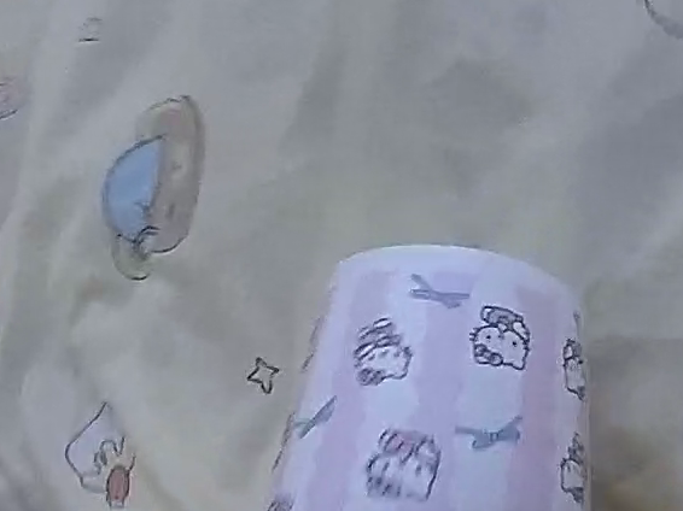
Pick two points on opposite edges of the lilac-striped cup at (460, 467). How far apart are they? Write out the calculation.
Actual span ≈ 5.4 cm
Endpoints: (278, 457), (587, 474)
Span in the image = sqrt((587 - 278)^2 + (474 - 457)^2) = 309 px
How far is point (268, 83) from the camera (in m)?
0.20
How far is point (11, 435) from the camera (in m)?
0.23
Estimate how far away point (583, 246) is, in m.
0.16
